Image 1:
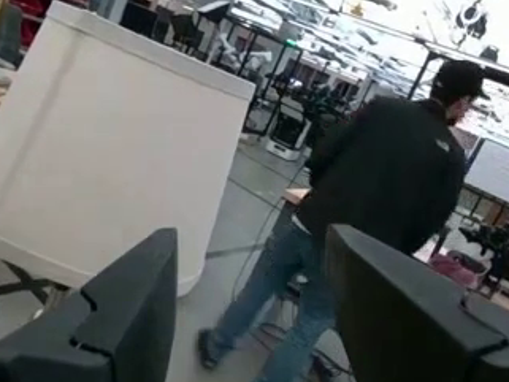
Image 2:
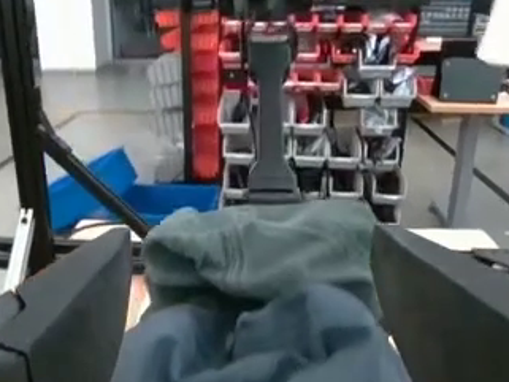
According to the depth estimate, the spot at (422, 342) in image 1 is 0.072 meters from the camera.
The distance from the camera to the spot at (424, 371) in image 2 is 0.091 meters.
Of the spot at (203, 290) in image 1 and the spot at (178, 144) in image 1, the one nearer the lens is the spot at (178, 144) in image 1.
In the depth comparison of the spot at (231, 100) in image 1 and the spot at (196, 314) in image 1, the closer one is the spot at (231, 100) in image 1.
